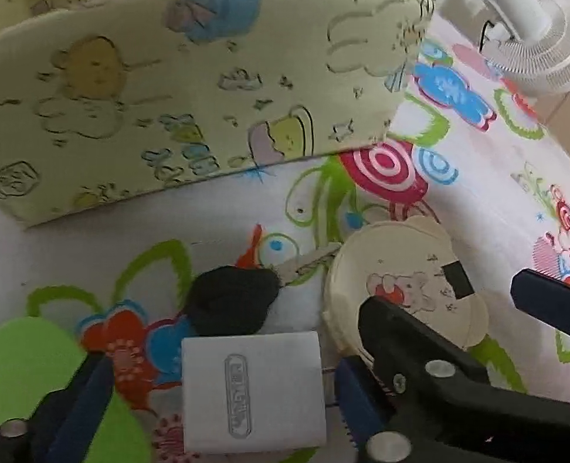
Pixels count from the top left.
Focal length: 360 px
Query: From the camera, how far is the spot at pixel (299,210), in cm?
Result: Roughly 17.1 cm
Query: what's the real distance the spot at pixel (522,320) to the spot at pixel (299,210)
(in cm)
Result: Roughly 13.8 cm
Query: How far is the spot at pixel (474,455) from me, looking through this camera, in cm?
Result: Roughly 4.8 cm
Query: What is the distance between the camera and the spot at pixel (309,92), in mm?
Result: Roughly 137 mm
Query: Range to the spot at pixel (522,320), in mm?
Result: Roughly 164 mm
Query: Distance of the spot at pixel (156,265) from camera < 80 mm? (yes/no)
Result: No
